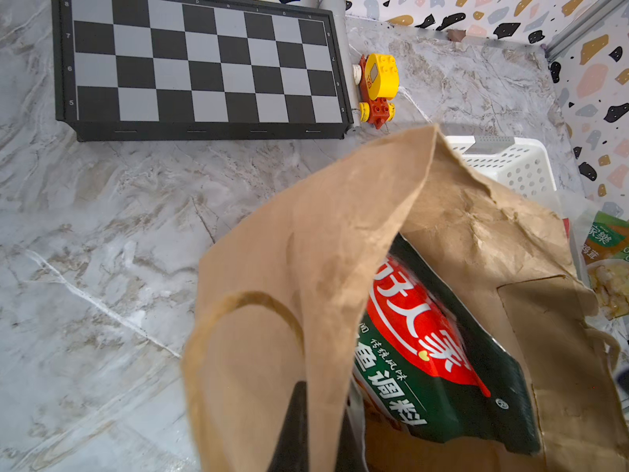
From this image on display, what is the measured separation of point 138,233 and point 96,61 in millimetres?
187

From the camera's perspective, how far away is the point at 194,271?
0.332 metres

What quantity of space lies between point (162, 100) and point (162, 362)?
0.288 meters

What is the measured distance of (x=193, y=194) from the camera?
0.350 meters

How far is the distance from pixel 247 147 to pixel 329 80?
15.2 cm

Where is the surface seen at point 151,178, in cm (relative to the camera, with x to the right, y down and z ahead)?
(-20.6, -6.7, 34.1)

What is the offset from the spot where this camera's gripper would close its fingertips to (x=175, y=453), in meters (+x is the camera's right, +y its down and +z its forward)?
(-0.157, 0.174, 0.196)

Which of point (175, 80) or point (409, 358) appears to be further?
point (175, 80)

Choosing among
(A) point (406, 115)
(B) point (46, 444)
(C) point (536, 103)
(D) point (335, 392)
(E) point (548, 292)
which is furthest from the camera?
(C) point (536, 103)

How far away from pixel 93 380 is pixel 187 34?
0.399 m

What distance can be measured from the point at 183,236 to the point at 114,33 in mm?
236

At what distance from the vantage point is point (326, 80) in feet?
1.291

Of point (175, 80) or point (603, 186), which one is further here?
point (603, 186)

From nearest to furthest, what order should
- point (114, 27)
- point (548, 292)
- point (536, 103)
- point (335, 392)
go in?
point (335, 392)
point (548, 292)
point (114, 27)
point (536, 103)

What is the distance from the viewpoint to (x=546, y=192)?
42.0 centimetres

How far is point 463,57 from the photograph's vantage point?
0.542 metres

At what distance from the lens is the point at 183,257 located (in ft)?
1.089

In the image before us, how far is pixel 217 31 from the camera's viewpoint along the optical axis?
1.183 feet

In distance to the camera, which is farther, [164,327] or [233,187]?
[233,187]

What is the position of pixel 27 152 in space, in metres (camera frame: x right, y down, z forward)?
(-0.329, -0.089, 0.311)

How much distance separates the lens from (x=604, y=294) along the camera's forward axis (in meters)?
0.356

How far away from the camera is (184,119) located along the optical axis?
1.068 feet

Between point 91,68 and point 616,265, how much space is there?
27.27 inches

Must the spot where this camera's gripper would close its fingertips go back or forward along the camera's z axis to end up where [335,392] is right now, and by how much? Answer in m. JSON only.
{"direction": "back", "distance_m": 0.024}

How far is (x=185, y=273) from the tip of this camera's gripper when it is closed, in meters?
0.285

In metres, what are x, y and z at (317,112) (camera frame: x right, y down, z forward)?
(0.005, -0.162, 0.379)

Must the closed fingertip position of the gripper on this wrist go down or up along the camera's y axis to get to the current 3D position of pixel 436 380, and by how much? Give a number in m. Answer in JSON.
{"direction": "down", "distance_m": 0.035}
